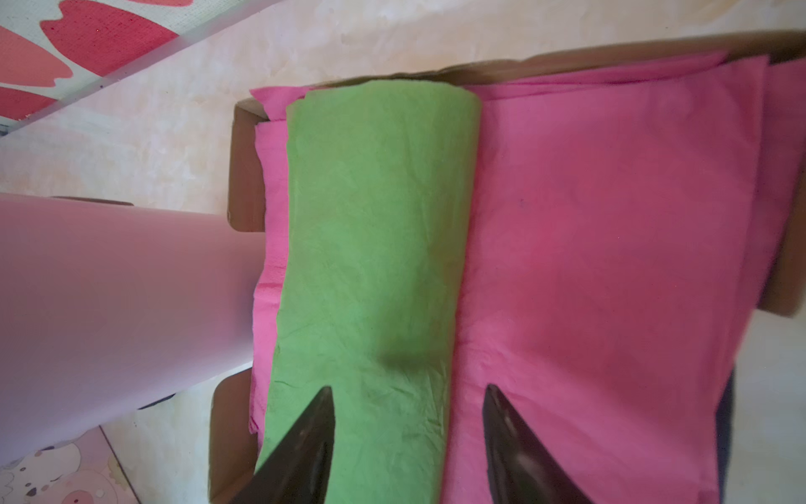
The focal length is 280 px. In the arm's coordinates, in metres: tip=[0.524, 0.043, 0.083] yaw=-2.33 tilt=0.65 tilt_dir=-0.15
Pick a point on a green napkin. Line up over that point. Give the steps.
Green napkin: at (382, 139)
Spot straight below the gripper: (420, 387)
Offset right in the image ~ -0.011 m
Offset up in the image ~ 0.087 m
Image right, in the arm's axes = (cos(yaw), sin(yaw)) = (cos(-2.33), sin(-2.33)) = (-0.688, -0.725)
Image up, in the arm's axes = (-sin(yaw), cos(yaw)) = (0.725, -0.688)
Move = offset right * image right + offset up * image up = -0.011 * (-0.688, -0.725) + 0.087 * (0.725, -0.688) = (0.071, -0.052) m
Target = tip + move = (0.524, 0.043) + (0.071, -0.052) = (0.595, -0.009) m
Distance to move = sqrt(0.071**2 + (-0.052)**2) = 0.088 m
Already lined up (within 0.02 m)? 0.088 >= 0.02, so no
